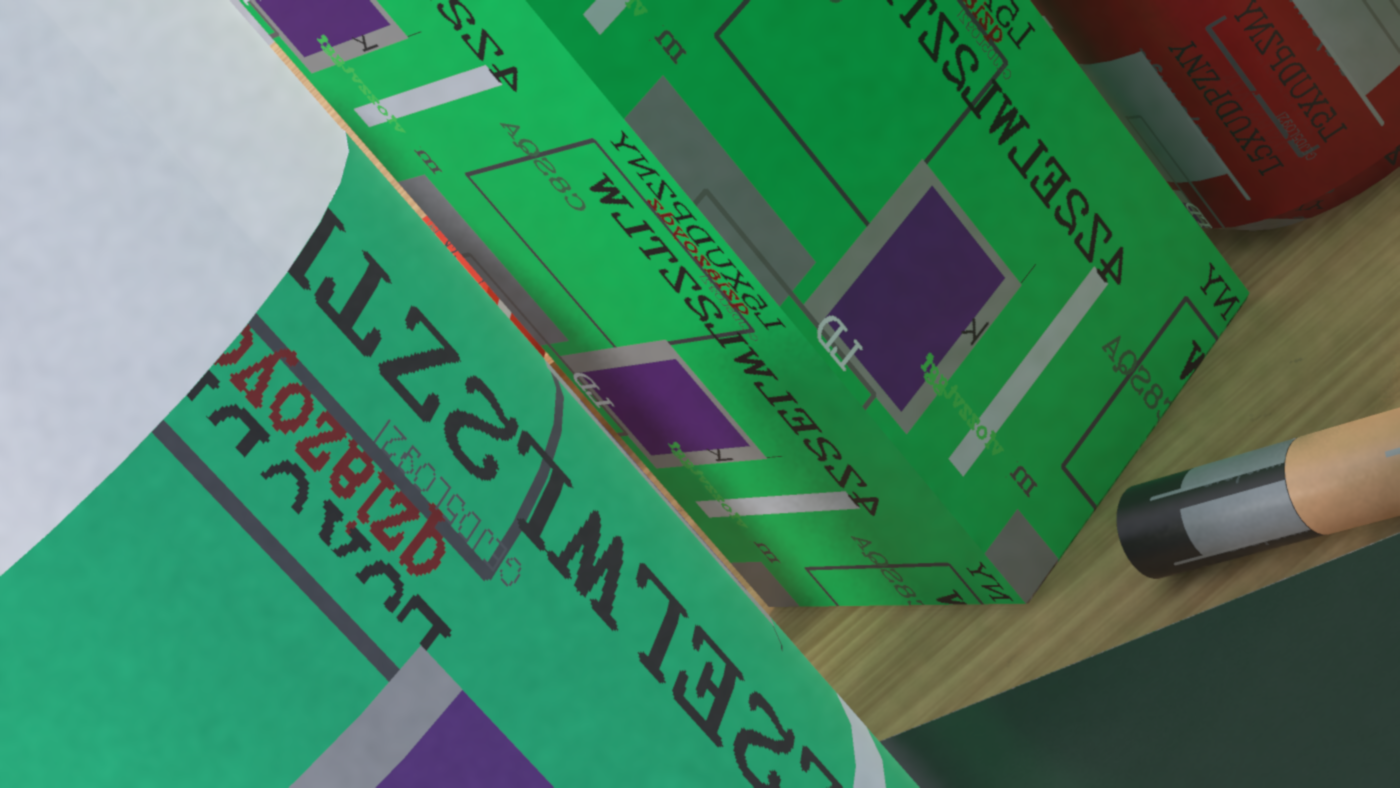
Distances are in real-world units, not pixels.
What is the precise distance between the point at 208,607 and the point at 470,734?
0.03m

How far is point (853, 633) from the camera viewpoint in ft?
1.59

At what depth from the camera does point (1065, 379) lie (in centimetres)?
46.1

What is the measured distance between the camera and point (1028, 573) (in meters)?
0.45

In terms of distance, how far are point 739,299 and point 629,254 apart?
0.069 ft

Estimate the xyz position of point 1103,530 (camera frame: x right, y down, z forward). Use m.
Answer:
(0.063, 0.021, 0.457)

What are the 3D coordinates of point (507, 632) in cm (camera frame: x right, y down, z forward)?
(-1.6, 2.0, 25.0)

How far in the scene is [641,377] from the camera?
476mm

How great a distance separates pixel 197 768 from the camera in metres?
0.24

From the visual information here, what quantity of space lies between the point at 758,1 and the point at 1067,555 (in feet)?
0.33

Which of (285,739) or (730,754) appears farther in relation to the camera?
(730,754)

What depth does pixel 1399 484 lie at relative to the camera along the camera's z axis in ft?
1.30

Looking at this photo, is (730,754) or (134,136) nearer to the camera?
(134,136)

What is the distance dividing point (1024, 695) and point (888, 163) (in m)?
0.09

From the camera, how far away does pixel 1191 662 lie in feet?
1.30

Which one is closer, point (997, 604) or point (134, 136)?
point (134, 136)

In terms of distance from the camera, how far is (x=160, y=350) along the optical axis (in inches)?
9.21

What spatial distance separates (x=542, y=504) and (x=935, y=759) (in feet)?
0.57

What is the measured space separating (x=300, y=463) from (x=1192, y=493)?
206mm

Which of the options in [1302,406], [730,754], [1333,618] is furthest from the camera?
[1302,406]

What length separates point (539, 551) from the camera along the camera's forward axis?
10.05 inches

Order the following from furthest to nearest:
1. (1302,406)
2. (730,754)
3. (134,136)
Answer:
(1302,406)
(730,754)
(134,136)

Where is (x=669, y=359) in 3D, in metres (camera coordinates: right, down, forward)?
(-0.005, -0.005, 0.465)
